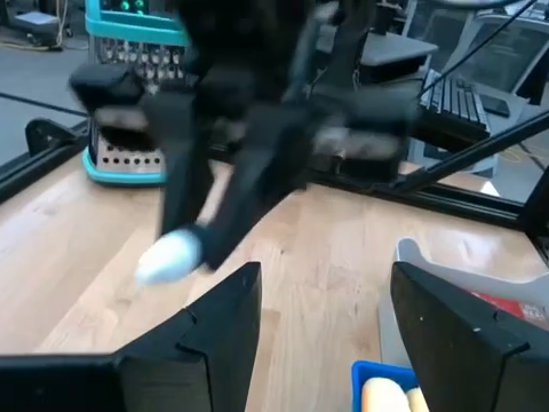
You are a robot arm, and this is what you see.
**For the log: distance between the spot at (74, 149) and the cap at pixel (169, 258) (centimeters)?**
49.9

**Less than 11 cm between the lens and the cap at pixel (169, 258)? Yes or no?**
No.

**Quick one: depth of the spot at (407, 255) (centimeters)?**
38.2

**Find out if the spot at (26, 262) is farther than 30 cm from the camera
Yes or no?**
Yes.

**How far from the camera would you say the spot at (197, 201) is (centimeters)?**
19.0

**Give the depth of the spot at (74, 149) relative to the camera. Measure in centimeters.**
56.4

